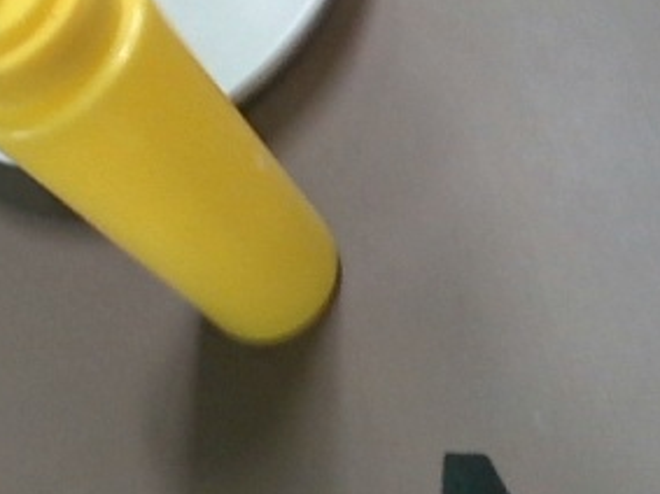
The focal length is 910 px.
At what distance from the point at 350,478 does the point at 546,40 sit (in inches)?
5.95

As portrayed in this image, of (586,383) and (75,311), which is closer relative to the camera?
(586,383)

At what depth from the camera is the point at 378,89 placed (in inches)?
12.16

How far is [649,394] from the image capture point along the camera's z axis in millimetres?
245

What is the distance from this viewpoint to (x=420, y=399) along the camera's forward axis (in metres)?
0.26

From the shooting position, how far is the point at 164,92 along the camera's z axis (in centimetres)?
17.7

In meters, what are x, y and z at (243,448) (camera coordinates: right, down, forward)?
(-0.026, 0.059, 0.273)

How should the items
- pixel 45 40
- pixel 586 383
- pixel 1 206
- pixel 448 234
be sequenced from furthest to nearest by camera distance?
1. pixel 1 206
2. pixel 448 234
3. pixel 586 383
4. pixel 45 40

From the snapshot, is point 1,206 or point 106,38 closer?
point 106,38

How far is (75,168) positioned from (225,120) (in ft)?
0.13

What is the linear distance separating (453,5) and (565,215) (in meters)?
0.09

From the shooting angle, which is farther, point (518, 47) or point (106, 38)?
point (518, 47)

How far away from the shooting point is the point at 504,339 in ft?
0.86

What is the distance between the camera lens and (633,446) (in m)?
0.24

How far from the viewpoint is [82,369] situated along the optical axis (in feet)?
0.99

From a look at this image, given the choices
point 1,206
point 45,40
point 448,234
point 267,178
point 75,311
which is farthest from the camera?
point 1,206

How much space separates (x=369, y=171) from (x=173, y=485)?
0.12 meters

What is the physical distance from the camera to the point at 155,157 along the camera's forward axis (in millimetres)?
186

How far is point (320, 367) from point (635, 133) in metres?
0.12

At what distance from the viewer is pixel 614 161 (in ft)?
0.90

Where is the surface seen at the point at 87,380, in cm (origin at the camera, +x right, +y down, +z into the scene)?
(-8.1, 4.4, 29.9)

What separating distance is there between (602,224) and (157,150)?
140mm

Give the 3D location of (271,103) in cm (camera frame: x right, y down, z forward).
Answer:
(-2.1, -5.2, 32.1)
